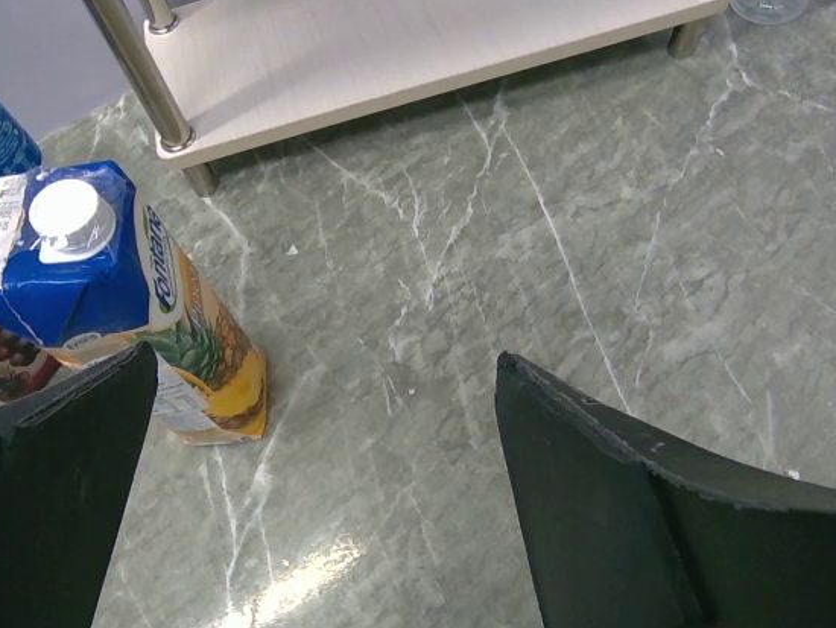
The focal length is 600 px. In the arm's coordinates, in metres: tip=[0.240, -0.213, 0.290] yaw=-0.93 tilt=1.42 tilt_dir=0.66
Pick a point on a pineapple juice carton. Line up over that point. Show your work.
Pineapple juice carton: at (91, 274)
Going straight down, the gripper lands at: (390, 538)
Offset right in the image ≈ -0.107 m
Offset up in the image ≈ 0.067 m
Image right, in the arm's axes = (cos(yaw), sin(yaw)) = (cos(-0.93), sin(-0.93)) = (0.598, -0.802)
Image up, in the arm's axes = (-sin(yaw), cos(yaw)) = (0.802, 0.598)
Move = offset right × image right + offset up × image up = -0.107 × (0.598, -0.802) + 0.067 × (0.802, 0.598) = (-0.010, 0.126) m
Target = tip + move = (0.240, -0.213) + (-0.010, 0.126) = (0.230, -0.087) m
Length of the move = √((-0.010)² + 0.126²) = 0.126 m
Lined up before moving (within 0.02 m)? 0.126 ≥ 0.02, so no
